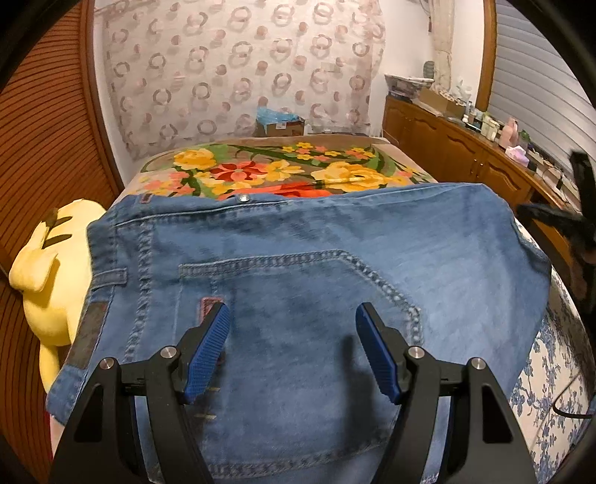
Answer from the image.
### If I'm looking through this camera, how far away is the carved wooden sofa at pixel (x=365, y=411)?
I don't see any carved wooden sofa in this image.

